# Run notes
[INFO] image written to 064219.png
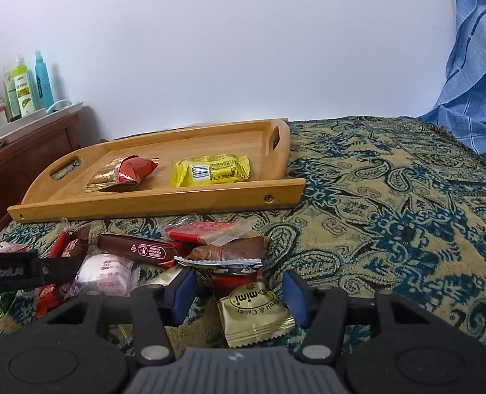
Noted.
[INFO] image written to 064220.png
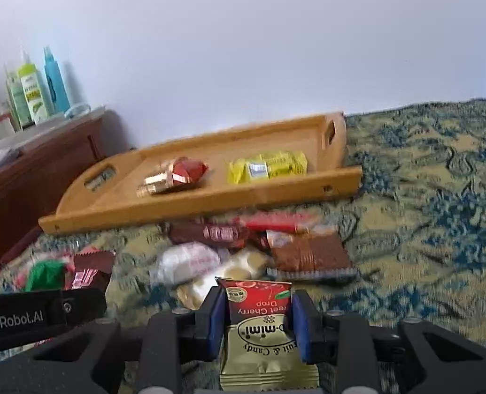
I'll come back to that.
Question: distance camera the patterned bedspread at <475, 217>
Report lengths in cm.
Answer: 23.2 cm

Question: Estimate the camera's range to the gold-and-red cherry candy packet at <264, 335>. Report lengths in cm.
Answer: 12.1 cm

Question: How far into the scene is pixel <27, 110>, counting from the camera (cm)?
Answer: 77.5 cm

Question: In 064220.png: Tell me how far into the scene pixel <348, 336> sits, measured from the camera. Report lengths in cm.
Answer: 8.0 cm

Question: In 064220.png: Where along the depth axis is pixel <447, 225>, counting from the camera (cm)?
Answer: 23.4 cm

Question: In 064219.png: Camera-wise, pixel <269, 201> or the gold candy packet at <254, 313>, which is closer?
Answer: the gold candy packet at <254, 313>

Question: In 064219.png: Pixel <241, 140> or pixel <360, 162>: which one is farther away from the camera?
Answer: pixel <241, 140>

